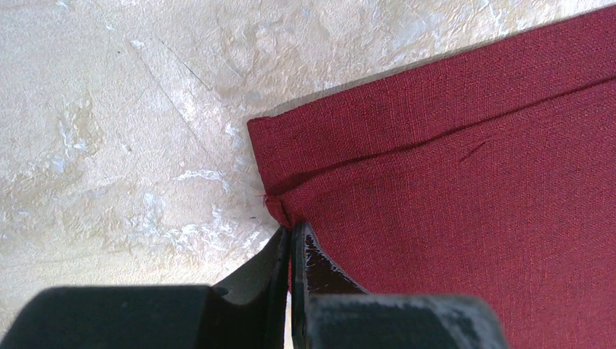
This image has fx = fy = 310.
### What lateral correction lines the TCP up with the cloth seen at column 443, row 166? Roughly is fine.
Right: 7 cm

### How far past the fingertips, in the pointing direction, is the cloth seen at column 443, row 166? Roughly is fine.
2 cm

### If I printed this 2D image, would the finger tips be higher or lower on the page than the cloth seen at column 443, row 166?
Lower

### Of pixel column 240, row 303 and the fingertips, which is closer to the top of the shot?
The fingertips

